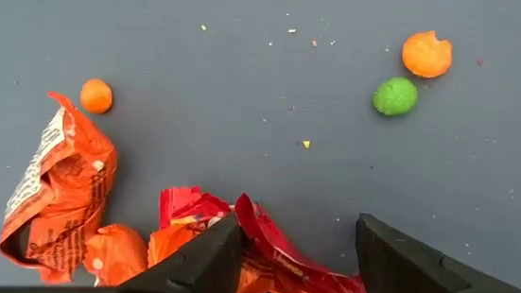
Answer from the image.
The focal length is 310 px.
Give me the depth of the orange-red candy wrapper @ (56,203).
11.2 cm

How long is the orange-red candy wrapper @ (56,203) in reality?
6.2 cm

